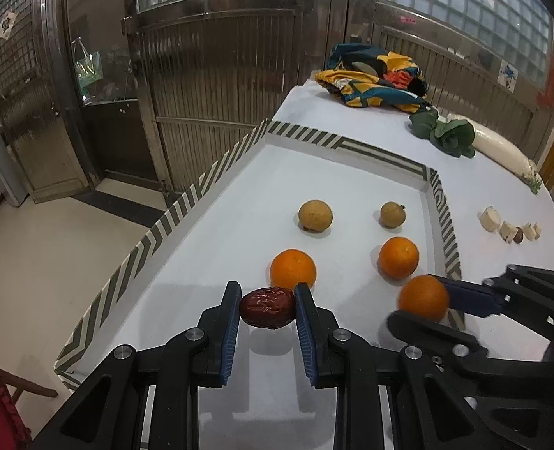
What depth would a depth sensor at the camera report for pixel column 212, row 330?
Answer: 8.1 cm
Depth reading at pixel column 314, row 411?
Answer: 11.0 cm
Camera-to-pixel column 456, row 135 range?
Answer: 37.2 cm
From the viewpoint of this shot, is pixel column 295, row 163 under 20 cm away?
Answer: no
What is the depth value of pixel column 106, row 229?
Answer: 118.5 cm
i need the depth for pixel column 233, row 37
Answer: 58.9 cm
